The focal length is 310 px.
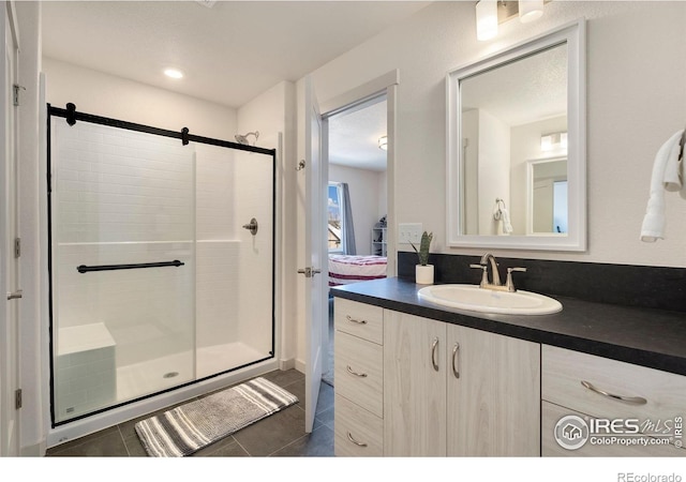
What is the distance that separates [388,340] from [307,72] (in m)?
2.22

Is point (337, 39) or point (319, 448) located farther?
point (337, 39)

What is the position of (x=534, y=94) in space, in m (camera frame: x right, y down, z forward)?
(0.87, -0.67, 1.41)

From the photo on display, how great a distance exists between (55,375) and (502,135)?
9.12 ft

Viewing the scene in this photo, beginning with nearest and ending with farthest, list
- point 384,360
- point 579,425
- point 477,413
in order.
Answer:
point 579,425
point 477,413
point 384,360

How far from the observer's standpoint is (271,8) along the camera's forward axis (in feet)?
5.82

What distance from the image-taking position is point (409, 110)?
1.84 m

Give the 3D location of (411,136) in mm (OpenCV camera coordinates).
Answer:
(405, -623, 1845)

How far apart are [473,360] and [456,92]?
1.34m

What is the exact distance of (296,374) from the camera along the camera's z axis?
2570mm

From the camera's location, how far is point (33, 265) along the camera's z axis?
151 cm

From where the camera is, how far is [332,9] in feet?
5.86

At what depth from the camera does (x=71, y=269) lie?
7.34ft

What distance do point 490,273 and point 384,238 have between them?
5.21 meters

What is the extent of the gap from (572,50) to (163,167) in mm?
2779

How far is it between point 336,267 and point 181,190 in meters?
2.35

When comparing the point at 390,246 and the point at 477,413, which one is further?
the point at 390,246

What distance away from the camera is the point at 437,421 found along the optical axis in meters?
1.12

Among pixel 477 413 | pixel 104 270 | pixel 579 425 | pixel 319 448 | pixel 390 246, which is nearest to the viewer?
pixel 579 425

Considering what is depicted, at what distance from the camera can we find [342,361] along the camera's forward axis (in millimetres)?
1455

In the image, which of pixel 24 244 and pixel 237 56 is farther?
pixel 237 56

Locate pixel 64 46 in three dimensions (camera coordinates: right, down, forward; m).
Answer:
(-1.90, -1.33, 2.11)

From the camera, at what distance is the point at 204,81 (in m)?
2.64
